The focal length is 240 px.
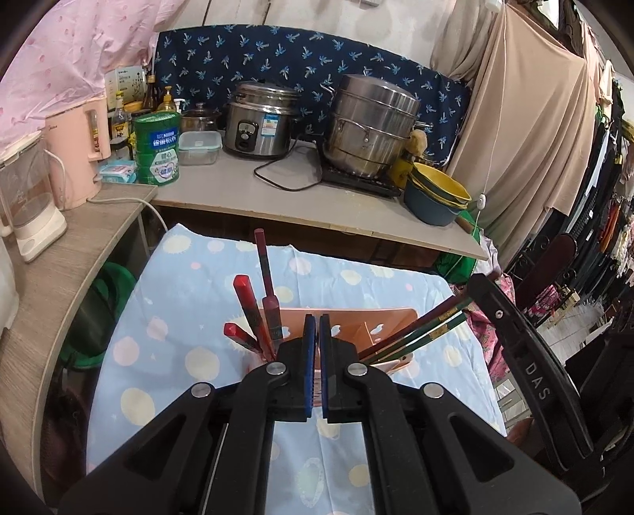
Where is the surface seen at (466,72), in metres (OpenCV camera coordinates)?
(0.692, -0.862, 0.726)

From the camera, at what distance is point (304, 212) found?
594 mm

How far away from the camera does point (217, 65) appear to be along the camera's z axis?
28.13 inches

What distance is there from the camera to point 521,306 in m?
0.868

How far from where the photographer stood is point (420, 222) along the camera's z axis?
745 mm

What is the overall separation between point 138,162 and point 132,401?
0.544 meters

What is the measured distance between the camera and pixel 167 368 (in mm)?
256

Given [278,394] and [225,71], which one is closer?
[278,394]

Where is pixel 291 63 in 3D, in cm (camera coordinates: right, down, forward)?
(-10.3, -77.5, 74.3)

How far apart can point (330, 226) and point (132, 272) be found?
602 millimetres

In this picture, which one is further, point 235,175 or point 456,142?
point 456,142

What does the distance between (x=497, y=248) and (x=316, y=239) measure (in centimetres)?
107.4

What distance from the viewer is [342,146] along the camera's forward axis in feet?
2.298

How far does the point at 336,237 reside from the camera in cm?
73.5

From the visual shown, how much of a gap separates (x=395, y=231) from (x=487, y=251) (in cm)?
61.5

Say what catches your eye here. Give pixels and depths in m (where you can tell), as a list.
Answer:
- pink perforated utensil holder (359, 323): 0.268 m
- counter (277, 198): 0.610 m
- blue spotted cloth (190, 309): 0.335 m
- steel steamer pot (371, 127): 0.625 m
- rice cooker (258, 119): 0.658 m
- pink kettle (79, 155)

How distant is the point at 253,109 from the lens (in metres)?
0.637

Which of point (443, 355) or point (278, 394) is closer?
point (278, 394)
